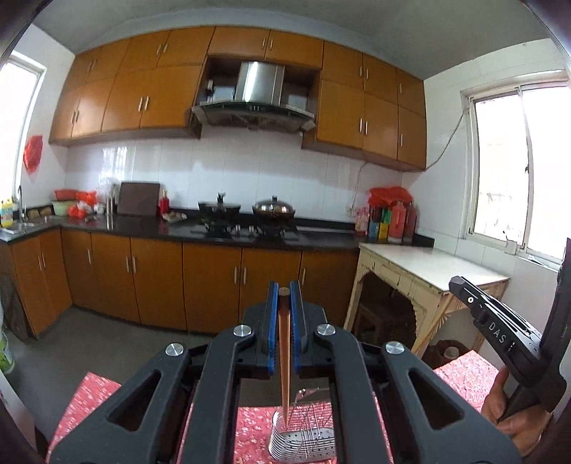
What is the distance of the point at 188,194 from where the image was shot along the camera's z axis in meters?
1.723

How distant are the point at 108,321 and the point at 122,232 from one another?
76.7 centimetres

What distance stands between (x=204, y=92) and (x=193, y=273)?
1397 millimetres

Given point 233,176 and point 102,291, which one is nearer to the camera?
point 102,291

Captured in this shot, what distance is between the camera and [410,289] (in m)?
0.870

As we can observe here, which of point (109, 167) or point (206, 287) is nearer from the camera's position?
point (206, 287)

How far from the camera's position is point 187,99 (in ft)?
4.097

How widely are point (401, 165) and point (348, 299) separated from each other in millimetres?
1295

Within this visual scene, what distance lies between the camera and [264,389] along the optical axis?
3.304 ft

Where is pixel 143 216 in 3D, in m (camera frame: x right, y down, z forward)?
(-1.197, -0.132, 1.588)

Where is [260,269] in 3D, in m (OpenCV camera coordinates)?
(-0.155, 0.236, 1.367)

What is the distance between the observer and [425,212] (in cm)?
172.1

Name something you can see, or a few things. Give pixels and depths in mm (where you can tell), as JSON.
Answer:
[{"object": "lidded pot", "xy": [273, 208], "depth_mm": 1508}, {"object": "wooden chopstick", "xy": [284, 361]}, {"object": "red floral tablecloth", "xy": [470, 371]}]

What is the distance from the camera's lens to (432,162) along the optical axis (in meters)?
1.602

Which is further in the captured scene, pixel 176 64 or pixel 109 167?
pixel 109 167

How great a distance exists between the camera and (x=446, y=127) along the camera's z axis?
1.378m

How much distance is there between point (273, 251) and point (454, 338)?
1588 millimetres

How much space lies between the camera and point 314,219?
1959 millimetres
